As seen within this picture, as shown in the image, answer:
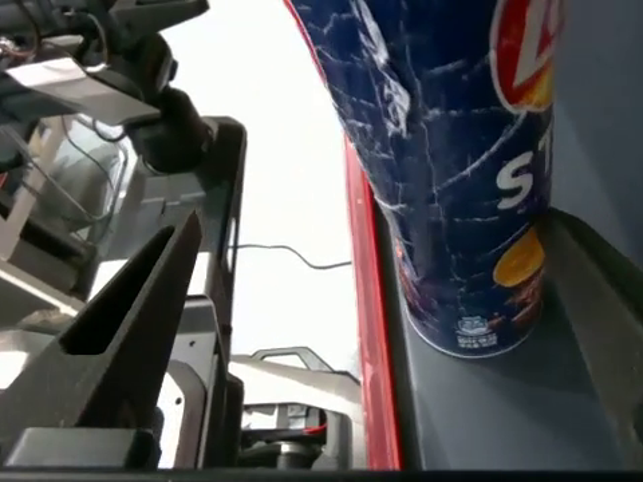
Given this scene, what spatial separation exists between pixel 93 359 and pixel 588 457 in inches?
7.63

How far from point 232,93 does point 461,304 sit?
203.8 cm

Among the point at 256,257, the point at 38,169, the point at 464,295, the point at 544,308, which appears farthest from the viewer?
the point at 256,257

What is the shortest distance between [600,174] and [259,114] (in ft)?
5.792

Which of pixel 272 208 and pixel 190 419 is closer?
pixel 190 419

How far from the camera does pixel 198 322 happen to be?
44.2cm

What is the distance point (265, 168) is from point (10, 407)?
166.9 cm

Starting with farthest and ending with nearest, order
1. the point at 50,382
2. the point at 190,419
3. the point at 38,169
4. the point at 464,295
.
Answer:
the point at 38,169 > the point at 190,419 > the point at 464,295 > the point at 50,382

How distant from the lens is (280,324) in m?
1.324

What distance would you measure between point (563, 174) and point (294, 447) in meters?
0.850

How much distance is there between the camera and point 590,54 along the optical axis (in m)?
0.291

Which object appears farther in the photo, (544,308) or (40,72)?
(40,72)

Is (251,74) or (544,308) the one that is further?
(251,74)

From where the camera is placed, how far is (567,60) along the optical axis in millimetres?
294

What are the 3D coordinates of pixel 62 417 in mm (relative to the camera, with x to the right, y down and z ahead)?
(-41, 28, 71)

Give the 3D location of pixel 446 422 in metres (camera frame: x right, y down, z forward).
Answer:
(0.059, 0.085, 0.203)

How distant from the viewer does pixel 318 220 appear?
1490 millimetres

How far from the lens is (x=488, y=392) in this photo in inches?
8.01

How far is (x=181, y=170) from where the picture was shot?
52.8cm

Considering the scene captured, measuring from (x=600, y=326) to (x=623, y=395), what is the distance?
0.015 m

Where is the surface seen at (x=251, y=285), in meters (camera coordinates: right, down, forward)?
(-0.228, 0.146, 1.442)

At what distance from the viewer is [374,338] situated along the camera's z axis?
248 millimetres

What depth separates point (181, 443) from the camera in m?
0.376
